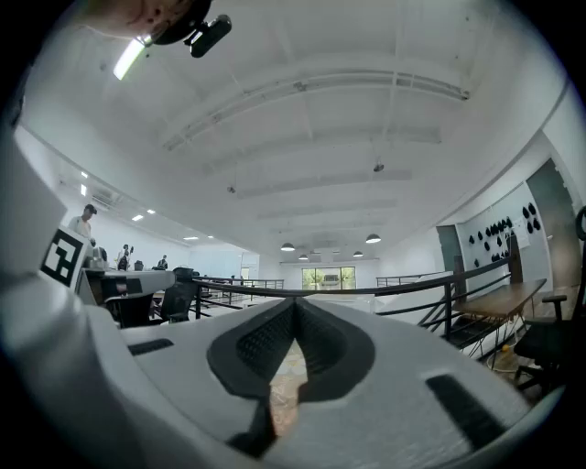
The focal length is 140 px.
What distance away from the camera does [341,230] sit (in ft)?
20.268

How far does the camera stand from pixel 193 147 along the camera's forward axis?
227.5 cm

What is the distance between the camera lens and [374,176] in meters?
3.394

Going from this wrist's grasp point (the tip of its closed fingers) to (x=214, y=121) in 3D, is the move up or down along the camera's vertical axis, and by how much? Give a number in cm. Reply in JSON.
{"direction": "up", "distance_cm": 192.6}

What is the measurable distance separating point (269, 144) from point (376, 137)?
218.0cm

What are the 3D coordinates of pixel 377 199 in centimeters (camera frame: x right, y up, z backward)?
(296.7, 112.4, -440.4)

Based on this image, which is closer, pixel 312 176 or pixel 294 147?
pixel 294 147

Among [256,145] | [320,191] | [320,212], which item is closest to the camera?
[256,145]

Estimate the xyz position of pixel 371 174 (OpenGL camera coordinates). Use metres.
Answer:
(2.111, 1.541, -3.338)

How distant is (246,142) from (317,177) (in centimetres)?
201.1

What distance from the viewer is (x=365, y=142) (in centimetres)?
227.7

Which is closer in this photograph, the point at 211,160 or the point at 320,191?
the point at 211,160

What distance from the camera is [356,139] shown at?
2293 mm

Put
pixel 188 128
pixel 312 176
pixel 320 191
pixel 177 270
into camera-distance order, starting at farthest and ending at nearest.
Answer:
pixel 320 191 → pixel 312 176 → pixel 188 128 → pixel 177 270

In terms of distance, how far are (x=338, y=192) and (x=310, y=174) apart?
1.233 metres

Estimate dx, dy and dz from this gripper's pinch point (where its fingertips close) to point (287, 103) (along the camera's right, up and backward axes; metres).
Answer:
(-0.088, 2.114, -1.651)

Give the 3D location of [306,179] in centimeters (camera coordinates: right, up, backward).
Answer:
(35.2, 144.5, -377.7)

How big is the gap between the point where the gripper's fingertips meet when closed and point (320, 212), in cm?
513.1

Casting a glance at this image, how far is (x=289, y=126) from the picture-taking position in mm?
2224

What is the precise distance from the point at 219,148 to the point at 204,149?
340 millimetres

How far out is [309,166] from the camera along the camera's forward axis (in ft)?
10.652

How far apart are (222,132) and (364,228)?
6.269m

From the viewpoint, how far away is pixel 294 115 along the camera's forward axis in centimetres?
199.6

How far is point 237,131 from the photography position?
2208mm

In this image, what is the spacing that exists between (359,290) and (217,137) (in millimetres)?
3377

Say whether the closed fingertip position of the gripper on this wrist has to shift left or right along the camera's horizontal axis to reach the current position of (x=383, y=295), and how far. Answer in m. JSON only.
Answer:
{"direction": "right", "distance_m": 0.792}

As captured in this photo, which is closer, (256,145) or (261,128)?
(261,128)
